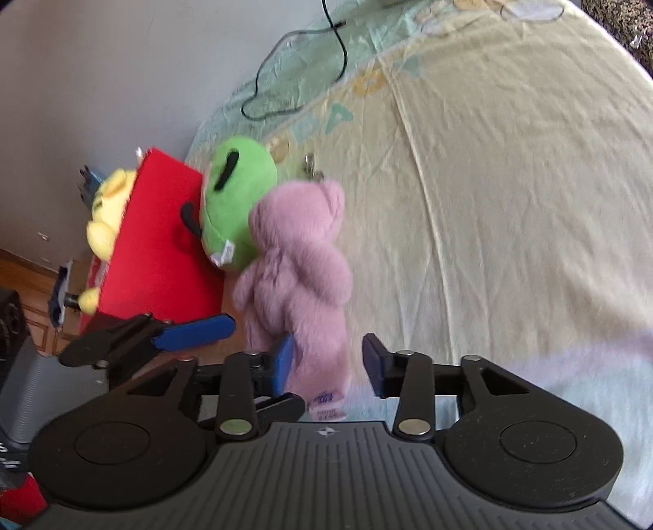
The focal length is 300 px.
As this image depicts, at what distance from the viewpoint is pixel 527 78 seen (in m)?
0.15

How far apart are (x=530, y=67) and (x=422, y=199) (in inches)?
5.40

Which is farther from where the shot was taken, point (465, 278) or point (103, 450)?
point (465, 278)

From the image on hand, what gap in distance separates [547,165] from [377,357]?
0.455 feet

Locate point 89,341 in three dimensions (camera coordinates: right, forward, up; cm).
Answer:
(-16.0, 15.4, -5.1)

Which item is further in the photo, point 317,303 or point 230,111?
point 230,111

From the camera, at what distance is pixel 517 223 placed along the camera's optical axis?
136 millimetres

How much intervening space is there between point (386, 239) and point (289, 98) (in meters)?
0.29

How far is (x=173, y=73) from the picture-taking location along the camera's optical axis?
1.745 feet

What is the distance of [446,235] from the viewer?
16.4cm

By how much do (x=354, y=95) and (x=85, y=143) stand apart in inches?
36.26

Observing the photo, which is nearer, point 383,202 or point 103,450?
point 103,450

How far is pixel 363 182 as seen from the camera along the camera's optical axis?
0.22 m

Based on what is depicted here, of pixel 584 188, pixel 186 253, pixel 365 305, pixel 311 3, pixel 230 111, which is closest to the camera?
pixel 584 188

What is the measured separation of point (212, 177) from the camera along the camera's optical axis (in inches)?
9.91

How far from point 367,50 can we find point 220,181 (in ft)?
0.75

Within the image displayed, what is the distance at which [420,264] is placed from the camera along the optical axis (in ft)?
0.56

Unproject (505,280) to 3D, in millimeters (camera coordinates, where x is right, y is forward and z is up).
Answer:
(88, 133, -8)

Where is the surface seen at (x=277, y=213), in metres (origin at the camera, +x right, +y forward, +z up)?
(-0.032, 0.191, 0.033)

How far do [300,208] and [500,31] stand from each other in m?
0.23

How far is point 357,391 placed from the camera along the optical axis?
0.17m

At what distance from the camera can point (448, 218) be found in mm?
167

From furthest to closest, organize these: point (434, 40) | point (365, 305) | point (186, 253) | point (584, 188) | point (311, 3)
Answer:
1. point (311, 3)
2. point (186, 253)
3. point (434, 40)
4. point (365, 305)
5. point (584, 188)
